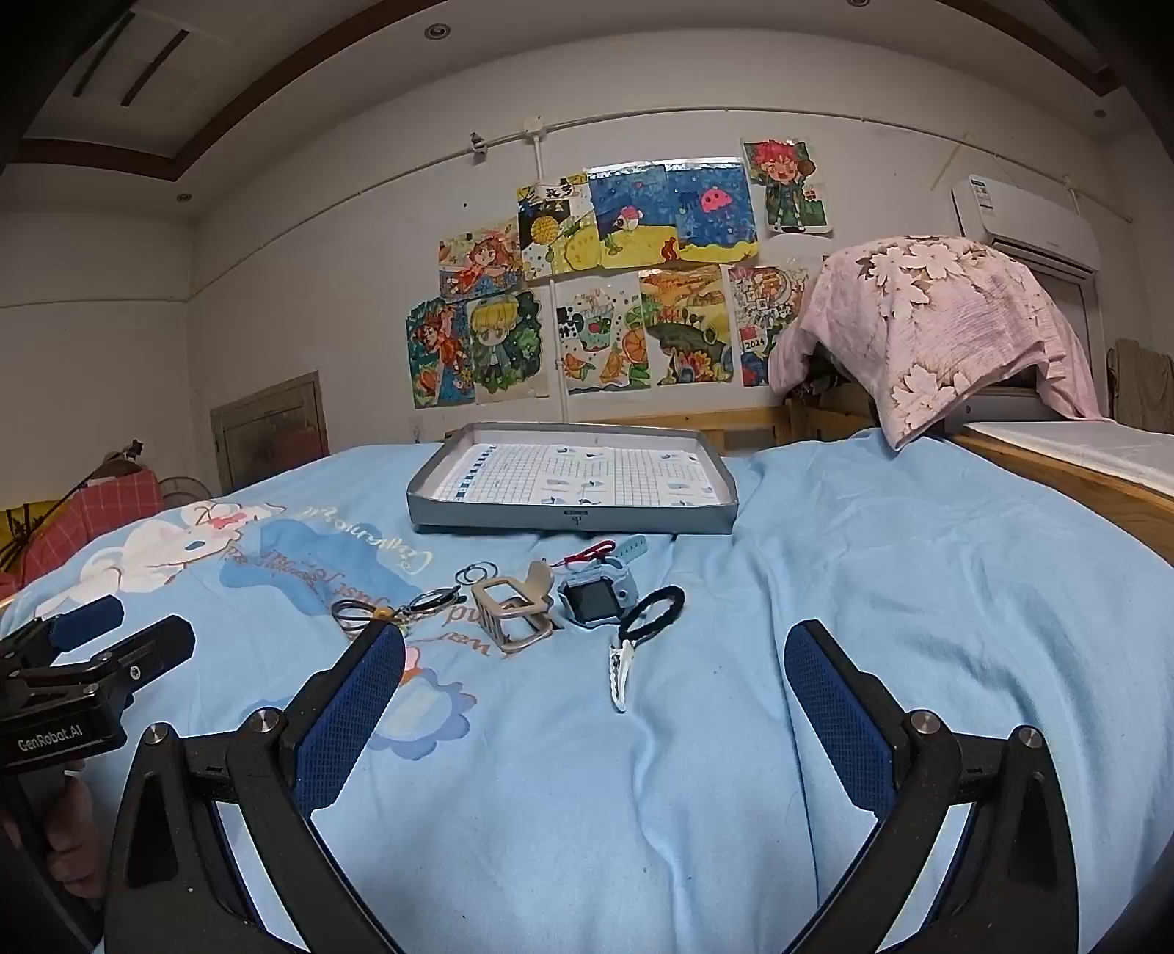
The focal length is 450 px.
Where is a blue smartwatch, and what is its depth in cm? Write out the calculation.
Position in the image: (599, 595)
Edge pixels: (596, 558), (625, 611)
Size in pixels = √((625 − 596)² + (611 − 558)²) = 60 px
Actual size ≈ 4.3 cm
Depth = focal length × actual size ÷ size in pixels = 450 × 4.3 ÷ 60 = 32.2 cm
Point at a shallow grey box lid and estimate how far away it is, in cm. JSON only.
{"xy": [573, 518], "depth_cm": 44.3}
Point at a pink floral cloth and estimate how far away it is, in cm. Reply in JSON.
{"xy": [932, 322], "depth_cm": 46.1}
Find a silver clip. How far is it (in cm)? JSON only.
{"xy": [621, 676], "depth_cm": 23.6}
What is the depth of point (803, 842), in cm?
11.1
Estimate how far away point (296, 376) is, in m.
1.581
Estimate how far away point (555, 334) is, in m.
1.356
